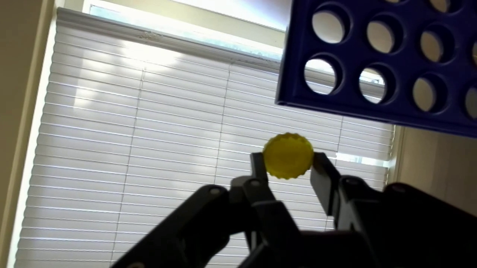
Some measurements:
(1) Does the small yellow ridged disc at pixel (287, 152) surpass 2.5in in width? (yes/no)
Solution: No
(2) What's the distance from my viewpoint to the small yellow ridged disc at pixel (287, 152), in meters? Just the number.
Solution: 0.152
